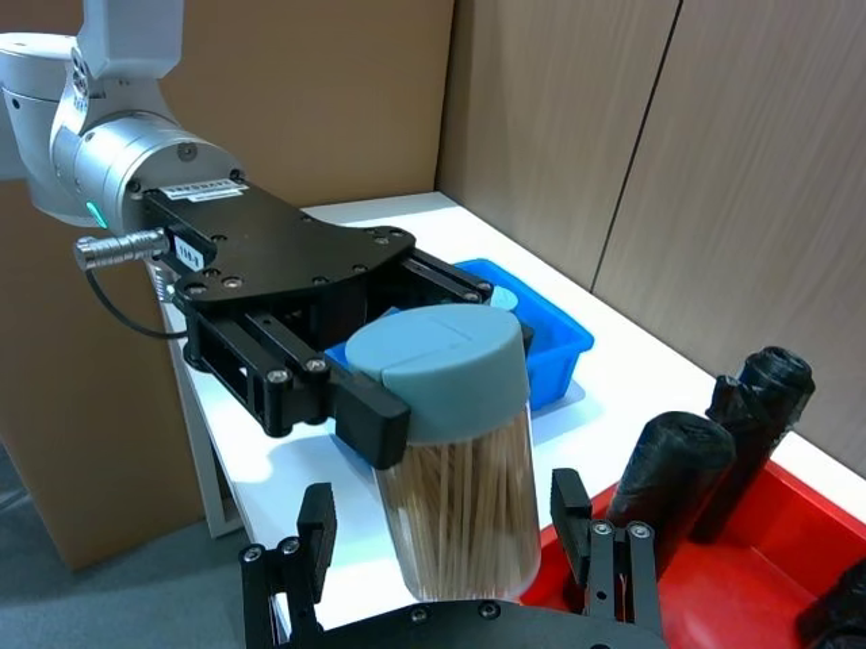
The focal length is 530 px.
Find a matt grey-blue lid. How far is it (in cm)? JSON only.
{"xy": [440, 367], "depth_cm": 12.8}
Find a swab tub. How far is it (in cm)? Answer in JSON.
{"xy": [459, 500], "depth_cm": 14.1}
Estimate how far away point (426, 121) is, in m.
0.881
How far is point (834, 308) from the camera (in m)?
0.477
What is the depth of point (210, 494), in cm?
98.3
